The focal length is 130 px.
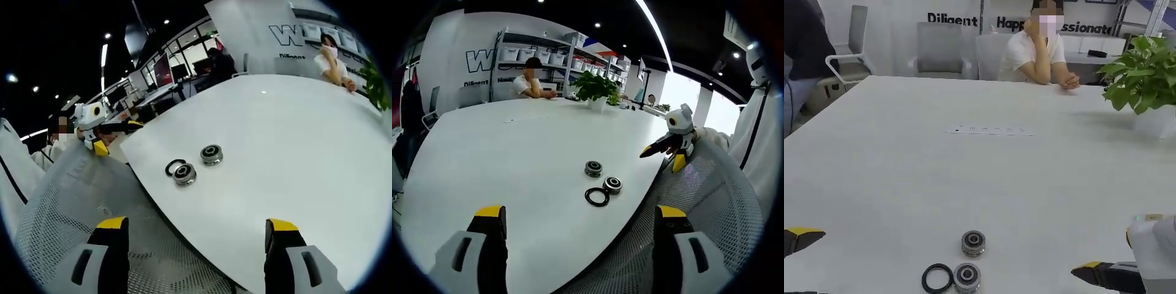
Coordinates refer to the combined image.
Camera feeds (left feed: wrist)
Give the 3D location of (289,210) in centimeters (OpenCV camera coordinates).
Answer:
(11.8, 7.0, 12.4)

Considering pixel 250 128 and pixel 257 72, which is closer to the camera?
pixel 250 128

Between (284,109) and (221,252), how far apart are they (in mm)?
387

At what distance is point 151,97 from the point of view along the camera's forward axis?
72.7 cm

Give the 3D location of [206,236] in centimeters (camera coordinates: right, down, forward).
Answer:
(1.2, 10.3, 14.2)

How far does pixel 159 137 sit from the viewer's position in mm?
420

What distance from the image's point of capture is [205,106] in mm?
503

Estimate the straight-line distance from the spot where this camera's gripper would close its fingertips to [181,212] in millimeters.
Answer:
68

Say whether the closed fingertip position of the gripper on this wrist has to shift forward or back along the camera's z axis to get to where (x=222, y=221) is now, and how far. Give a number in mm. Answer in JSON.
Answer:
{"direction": "forward", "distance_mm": 27}

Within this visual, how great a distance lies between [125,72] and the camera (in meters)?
3.599

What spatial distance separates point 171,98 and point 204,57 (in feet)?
6.214

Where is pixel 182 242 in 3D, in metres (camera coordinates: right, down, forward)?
(-0.022, 0.127, 0.159)

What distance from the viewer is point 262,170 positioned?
0.619 ft

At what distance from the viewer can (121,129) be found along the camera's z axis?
321 millimetres

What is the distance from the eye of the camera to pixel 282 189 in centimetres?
15.2

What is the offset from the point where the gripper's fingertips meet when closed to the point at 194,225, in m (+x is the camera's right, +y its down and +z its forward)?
(-0.008, 0.033, 0.035)

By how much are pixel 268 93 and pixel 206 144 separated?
384 millimetres

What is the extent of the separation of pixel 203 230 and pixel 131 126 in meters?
0.320

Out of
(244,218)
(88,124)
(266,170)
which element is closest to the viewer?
(244,218)

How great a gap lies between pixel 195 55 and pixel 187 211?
3956 mm

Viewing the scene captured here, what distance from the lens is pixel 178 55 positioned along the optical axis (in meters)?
3.116

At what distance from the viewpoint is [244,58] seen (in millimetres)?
1697

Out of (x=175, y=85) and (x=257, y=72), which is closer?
(x=175, y=85)

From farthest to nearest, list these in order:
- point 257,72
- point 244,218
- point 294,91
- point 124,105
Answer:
1. point 124,105
2. point 257,72
3. point 294,91
4. point 244,218

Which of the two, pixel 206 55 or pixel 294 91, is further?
pixel 206 55

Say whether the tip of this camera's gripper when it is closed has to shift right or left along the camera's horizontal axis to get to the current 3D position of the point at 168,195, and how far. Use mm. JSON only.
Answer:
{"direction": "left", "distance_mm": 55}

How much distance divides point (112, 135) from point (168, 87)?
0.554 m
